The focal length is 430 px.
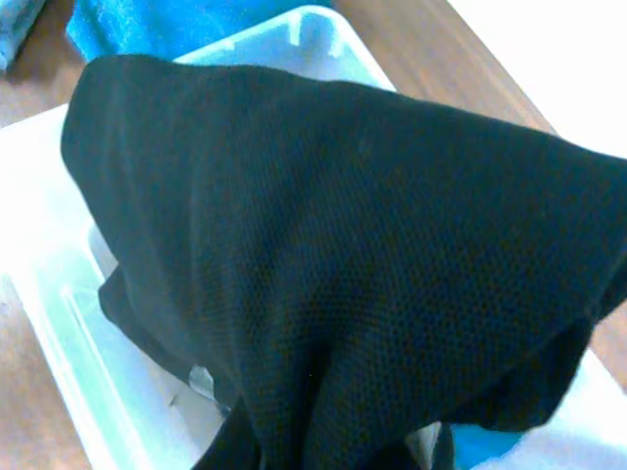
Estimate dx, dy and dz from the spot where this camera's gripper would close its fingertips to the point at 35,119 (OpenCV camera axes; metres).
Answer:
(-0.174, -0.110, 0.167)

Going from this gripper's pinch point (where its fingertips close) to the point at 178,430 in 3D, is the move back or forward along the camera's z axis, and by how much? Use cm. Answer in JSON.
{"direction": "forward", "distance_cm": 24.3}

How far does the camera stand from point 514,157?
73 millimetres

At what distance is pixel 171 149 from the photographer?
10.0 cm

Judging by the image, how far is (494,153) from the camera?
0.074 m

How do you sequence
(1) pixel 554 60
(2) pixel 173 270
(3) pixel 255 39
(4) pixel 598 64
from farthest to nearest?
(1) pixel 554 60 → (4) pixel 598 64 → (3) pixel 255 39 → (2) pixel 173 270

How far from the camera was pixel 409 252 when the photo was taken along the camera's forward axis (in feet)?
0.219

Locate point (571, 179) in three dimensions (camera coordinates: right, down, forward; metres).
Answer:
(0.041, -0.009, 0.070)

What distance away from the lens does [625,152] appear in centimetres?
44.5

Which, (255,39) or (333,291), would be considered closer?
(333,291)

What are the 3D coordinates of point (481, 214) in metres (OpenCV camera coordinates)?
(0.026, -0.003, 0.068)

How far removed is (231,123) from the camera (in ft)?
0.300

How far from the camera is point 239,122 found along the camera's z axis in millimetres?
91

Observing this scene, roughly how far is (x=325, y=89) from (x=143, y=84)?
5.6cm

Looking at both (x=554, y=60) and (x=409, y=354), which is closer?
(x=409, y=354)

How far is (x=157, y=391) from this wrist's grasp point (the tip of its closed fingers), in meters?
0.294

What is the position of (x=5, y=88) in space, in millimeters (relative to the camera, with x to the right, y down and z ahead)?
(-314, -150, 407)

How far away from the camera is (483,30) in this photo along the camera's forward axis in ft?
1.679

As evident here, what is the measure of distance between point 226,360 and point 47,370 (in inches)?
13.48

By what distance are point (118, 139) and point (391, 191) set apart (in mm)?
82

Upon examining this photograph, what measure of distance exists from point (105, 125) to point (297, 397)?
0.100 metres

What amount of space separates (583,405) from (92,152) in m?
0.320

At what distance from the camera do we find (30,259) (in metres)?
0.356

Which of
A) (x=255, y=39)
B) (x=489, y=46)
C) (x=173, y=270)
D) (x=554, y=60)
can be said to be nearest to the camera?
(x=173, y=270)

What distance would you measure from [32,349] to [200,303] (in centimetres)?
34.3

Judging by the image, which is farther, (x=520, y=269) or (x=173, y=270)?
(x=173, y=270)

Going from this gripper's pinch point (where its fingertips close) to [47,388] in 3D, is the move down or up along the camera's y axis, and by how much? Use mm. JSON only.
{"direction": "down", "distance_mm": 92}
